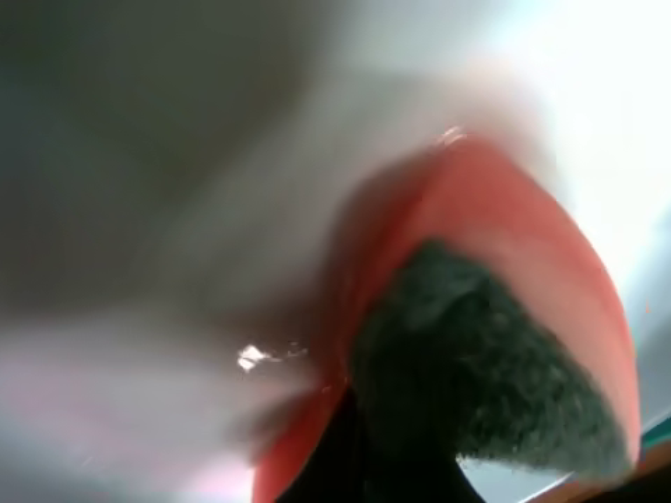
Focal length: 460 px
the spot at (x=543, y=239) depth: 85 millimetres
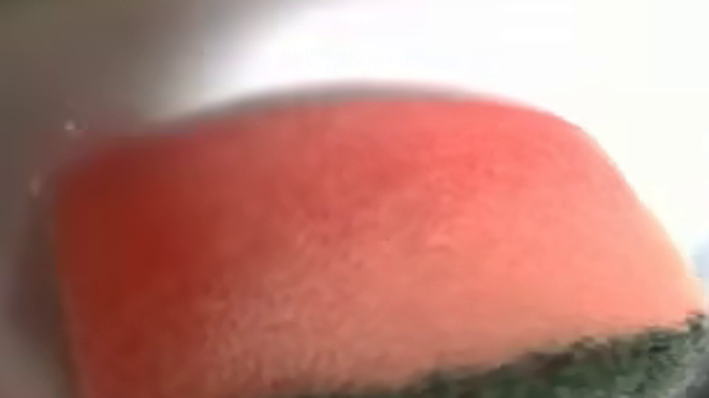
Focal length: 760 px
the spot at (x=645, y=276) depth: 78 millimetres
